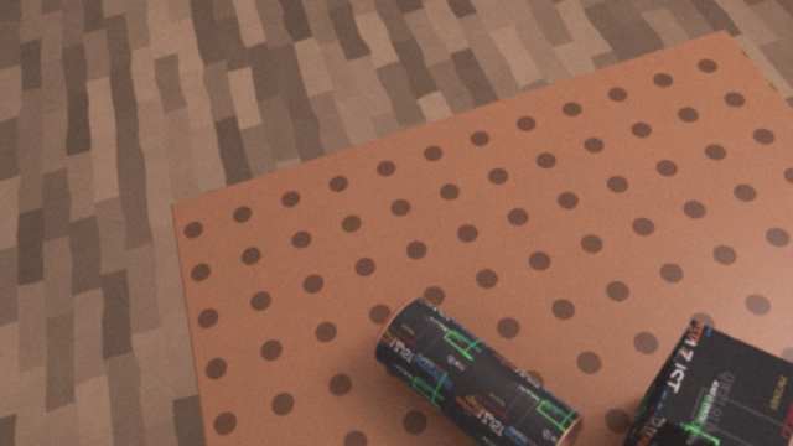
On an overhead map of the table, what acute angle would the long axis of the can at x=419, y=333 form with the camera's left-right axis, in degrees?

42

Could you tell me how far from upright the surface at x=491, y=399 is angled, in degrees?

77

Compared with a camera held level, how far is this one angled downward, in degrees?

58

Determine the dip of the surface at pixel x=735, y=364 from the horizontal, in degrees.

0

